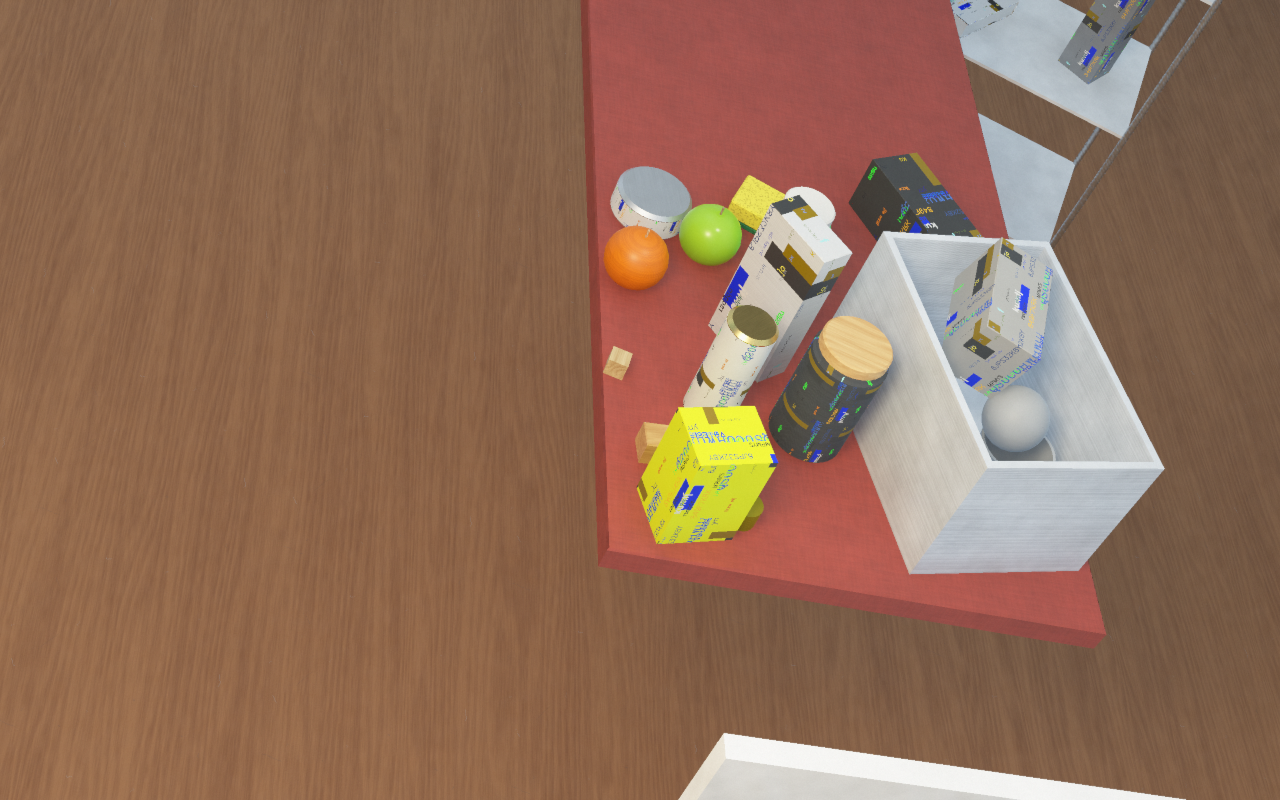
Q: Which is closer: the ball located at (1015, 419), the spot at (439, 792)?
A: The ball located at (1015, 419)
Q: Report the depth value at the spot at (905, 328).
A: Approximately 1.83 metres
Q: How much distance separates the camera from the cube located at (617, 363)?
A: Approximately 1.85 metres
